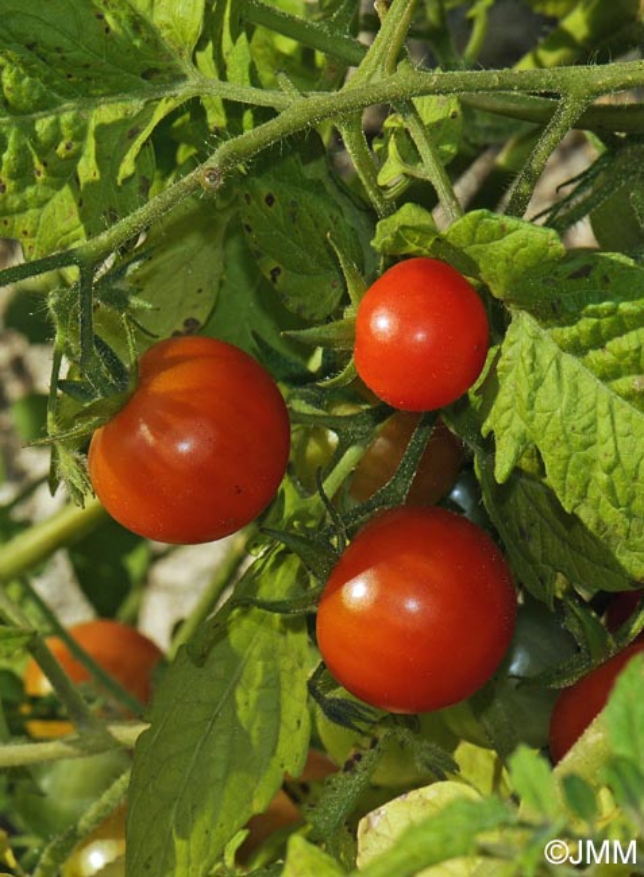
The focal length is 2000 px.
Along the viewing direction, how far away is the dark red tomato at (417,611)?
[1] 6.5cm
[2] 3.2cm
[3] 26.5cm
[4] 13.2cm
3
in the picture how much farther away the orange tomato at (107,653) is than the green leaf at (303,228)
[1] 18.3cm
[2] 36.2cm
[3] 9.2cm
3
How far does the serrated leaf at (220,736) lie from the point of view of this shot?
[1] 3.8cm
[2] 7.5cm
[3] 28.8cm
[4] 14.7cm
3
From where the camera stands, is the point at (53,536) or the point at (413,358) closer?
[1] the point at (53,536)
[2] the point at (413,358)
2
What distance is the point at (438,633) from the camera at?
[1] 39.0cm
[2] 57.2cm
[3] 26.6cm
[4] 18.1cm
3
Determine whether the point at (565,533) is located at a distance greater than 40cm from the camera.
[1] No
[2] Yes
1
